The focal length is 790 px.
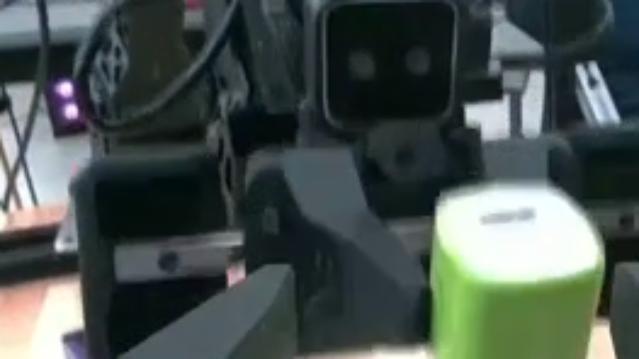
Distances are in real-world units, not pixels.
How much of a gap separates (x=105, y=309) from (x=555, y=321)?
0.452 ft

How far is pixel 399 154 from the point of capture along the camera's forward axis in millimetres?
238

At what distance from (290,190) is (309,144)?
0.046 m

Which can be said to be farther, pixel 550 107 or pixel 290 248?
pixel 550 107

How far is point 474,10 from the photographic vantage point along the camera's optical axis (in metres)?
0.242

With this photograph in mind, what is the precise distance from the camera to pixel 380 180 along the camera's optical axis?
230 mm

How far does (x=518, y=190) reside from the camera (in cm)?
14.1

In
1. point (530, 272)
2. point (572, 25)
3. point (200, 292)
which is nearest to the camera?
point (530, 272)

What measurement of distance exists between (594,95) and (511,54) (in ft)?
0.948

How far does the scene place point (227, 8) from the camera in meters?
0.357

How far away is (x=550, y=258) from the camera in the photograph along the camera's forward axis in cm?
12.5

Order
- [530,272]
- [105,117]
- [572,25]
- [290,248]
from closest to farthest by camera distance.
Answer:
[530,272], [290,248], [105,117], [572,25]

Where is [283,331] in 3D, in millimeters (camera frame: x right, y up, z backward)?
(-4, -18, -96)

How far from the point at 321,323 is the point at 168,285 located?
0.059 m

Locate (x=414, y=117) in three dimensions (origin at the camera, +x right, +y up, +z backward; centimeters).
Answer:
(3.0, 2.0, -24.7)

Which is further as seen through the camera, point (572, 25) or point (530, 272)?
point (572, 25)

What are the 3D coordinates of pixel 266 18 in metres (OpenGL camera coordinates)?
(-0.019, 0.060, -0.295)

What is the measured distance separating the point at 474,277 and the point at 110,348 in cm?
13.4

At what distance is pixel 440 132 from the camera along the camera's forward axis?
244mm

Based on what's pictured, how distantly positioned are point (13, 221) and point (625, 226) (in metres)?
0.603

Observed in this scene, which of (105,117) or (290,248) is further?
(105,117)

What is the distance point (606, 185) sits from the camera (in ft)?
0.767

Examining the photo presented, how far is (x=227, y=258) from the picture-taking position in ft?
0.759
